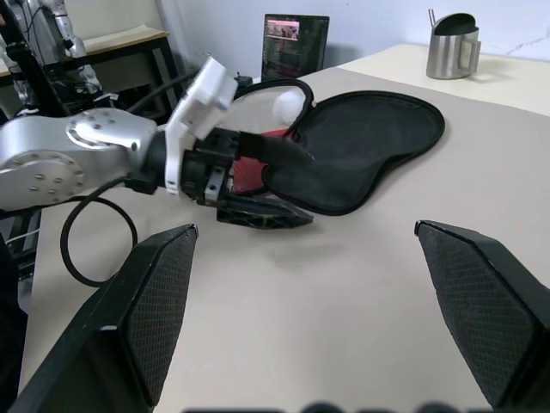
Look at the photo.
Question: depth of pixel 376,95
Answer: Looks like 20.2 inches.

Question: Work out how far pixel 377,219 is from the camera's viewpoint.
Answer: 12.7 inches from the camera.

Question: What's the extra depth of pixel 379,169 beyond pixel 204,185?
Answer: Pixel 379,169 is 3.3 inches farther back.

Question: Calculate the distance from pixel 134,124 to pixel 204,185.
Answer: Around 3.1 inches, point to point.

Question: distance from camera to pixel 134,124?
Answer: That's 10.9 inches.

